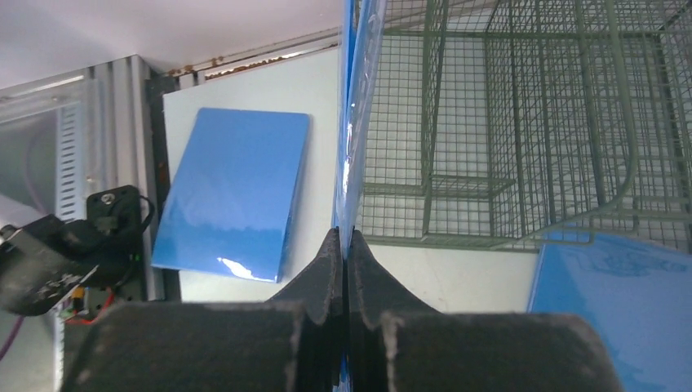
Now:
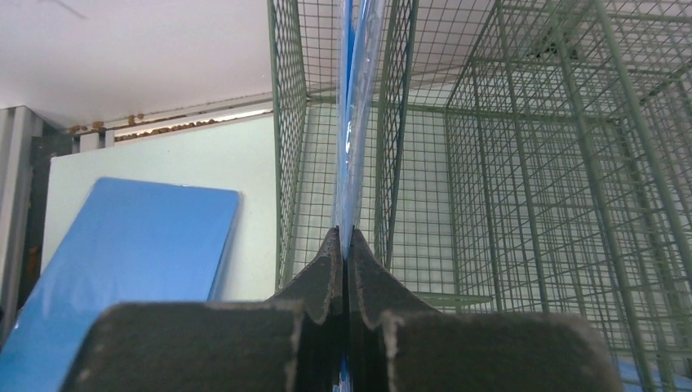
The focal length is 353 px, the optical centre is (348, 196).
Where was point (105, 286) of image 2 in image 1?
[218, 186]
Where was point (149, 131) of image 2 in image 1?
[231, 69]
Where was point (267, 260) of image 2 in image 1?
[335, 166]
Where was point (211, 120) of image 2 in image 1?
[280, 57]
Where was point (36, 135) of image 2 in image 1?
[147, 78]
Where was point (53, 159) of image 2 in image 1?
[164, 96]
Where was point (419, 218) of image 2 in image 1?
[459, 130]
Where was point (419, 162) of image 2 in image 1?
[459, 82]
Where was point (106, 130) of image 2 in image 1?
[197, 71]
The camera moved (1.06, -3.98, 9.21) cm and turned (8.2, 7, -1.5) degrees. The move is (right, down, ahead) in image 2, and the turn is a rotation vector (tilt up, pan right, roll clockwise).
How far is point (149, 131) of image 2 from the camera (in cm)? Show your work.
Same point in image 1: (231, 69)
Lens distortion: small
Without the rotation = (231, 69) rotated by (-8.2, -7, 1.5) degrees = (190, 115)
Parallax in x = 190 - 149 = 41 px
Pixels from centre = 190 - 348 = -158 px
Depth = (focal length * move right - pixels from centre * move ahead) / parallax = (353 * 1.06 - (-158) * 9.21) / 41 = (374.18 - (-1455.18)) / 41 = 1829.36 / 41 = 44.6 cm
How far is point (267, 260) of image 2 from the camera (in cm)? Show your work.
Same point in image 1: (335, 166)
Lens distortion: small
Without the rotation = (335, 166) rotated by (-8.2, -7, 1.5) degrees = (292, 216)
Parallax in y = 216 - 260 = -44 px
Pixels from centre = 216 - 196 = 20 px
Depth = (focal length * move down - pixels from centre * move ahead) / parallax = (353 * (-3.98) - 20 * 9.21) / (-44) = (-1404.94 - 184.2) / (-44) = -1589.14 / (-44) = 36.1 cm
